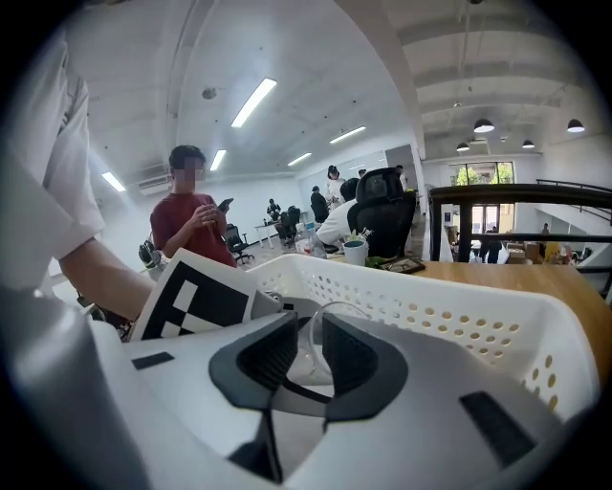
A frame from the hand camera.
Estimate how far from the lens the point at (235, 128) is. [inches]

~113.9 in

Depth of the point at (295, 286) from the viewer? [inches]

~9.9 in

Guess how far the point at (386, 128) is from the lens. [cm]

~345.8 cm

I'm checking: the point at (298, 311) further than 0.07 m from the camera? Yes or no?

Yes

